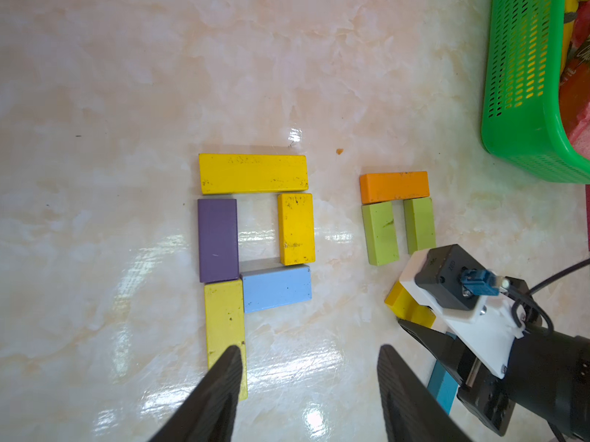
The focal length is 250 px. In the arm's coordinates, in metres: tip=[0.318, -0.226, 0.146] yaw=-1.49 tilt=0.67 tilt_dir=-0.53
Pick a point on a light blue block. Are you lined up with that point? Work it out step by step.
Light blue block: pixel (280, 286)
Spot straight below the gripper: (253, 293)
Error right in the picture: about 0.023 m
Error up in the picture: about 0.003 m
Picture right, in the arm's axes = (cos(yaw), sin(yaw)) = (cos(-1.49), sin(-1.49)) = (0.081, -0.997)
Picture up, in the arm's axes = (-sin(yaw), cos(yaw)) = (0.997, 0.081)
Move = error right * picture right + error up * picture up = 0.023 * (0.081, -0.997) + 0.003 * (0.997, 0.081) = (0.005, -0.023) m
Target = tip + move = (0.318, -0.226) + (0.005, -0.023) = (0.323, -0.249) m
Distance to move = sqrt(0.005^2 + (-0.023)^2) = 0.024 m
Lined up (within 0.02 m)? 0.024 >= 0.02, so no
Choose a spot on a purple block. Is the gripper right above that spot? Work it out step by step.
Purple block: pixel (217, 210)
Spot straight below the gripper: (253, 293)
Error right in the picture: about -0.029 m
Error up in the picture: about 0.062 m
Picture right, in the arm's axes = (cos(yaw), sin(yaw)) = (cos(-1.49), sin(-1.49)) = (0.081, -0.997)
Picture up, in the arm's axes = (-sin(yaw), cos(yaw)) = (0.997, 0.081)
Move = error right * picture right + error up * picture up = -0.029 * (0.081, -0.997) + 0.062 * (0.997, 0.081) = (0.059, 0.034) m
Target = tip + move = (0.318, -0.226) + (0.059, 0.034) = (0.377, -0.192) m
Distance to move = sqrt(0.059^2 + 0.034^2) = 0.068 m
Lined up (within 0.02 m)? 0.068 >= 0.02, so no
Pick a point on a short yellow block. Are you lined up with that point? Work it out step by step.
Short yellow block: pixel (295, 204)
Spot straight below the gripper: (253, 293)
Error right in the picture: about 0.036 m
Error up in the picture: about 0.068 m
Picture right, in the arm's axes = (cos(yaw), sin(yaw)) = (cos(-1.49), sin(-1.49)) = (0.081, -0.997)
Picture up, in the arm's axes = (-sin(yaw), cos(yaw)) = (0.997, 0.081)
Move = error right * picture right + error up * picture up = 0.036 * (0.081, -0.997) + 0.068 * (0.997, 0.081) = (0.071, -0.030) m
Target = tip + move = (0.318, -0.226) + (0.071, -0.030) = (0.389, -0.256) m
Distance to move = sqrt(0.071^2 + (-0.030)^2) = 0.077 m
Lined up (within 0.02 m)? 0.077 >= 0.02, so no
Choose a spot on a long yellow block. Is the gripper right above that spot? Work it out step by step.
Long yellow block: pixel (231, 174)
Spot straight below the gripper: (253, 293)
Error right in the picture: about -0.019 m
Error up in the picture: about 0.090 m
Picture right, in the arm's axes = (cos(yaw), sin(yaw)) = (cos(-1.49), sin(-1.49)) = (0.081, -0.997)
Picture up, in the arm's axes = (-sin(yaw), cos(yaw)) = (0.997, 0.081)
Move = error right * picture right + error up * picture up = -0.019 * (0.081, -0.997) + 0.090 * (0.997, 0.081) = (0.088, 0.026) m
Target = tip + move = (0.318, -0.226) + (0.088, 0.026) = (0.406, -0.200) m
Distance to move = sqrt(0.088^2 + 0.026^2) = 0.092 m
Lined up (within 0.02 m)? 0.092 >= 0.02, so no
